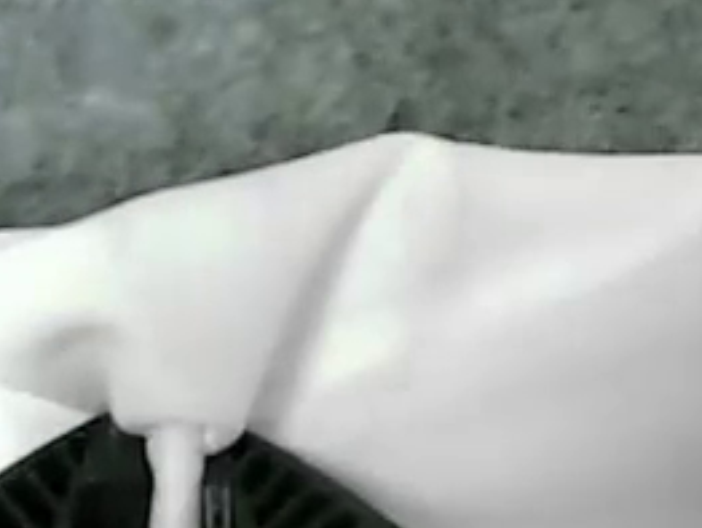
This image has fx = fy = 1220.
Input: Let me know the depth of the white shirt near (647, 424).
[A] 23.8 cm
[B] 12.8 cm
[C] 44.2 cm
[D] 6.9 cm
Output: B
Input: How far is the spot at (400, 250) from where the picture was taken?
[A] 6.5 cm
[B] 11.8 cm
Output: B
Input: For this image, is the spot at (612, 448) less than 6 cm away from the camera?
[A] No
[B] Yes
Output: A
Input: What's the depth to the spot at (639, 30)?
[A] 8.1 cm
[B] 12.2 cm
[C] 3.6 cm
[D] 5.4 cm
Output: B
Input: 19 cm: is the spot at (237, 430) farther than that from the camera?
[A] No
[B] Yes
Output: A
